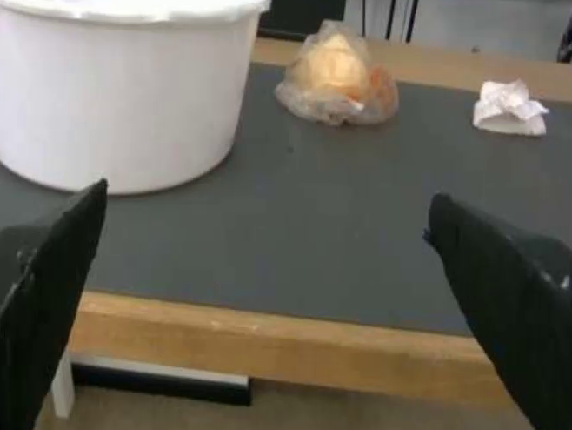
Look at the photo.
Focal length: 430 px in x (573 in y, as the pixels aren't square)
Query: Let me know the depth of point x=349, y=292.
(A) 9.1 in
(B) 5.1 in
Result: (A) 9.1 in
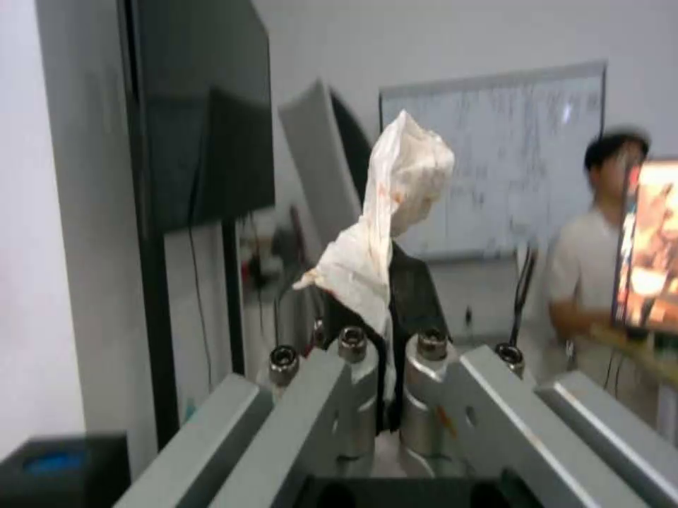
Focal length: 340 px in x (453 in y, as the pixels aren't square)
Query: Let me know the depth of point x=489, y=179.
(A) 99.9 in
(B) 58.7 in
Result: (A) 99.9 in
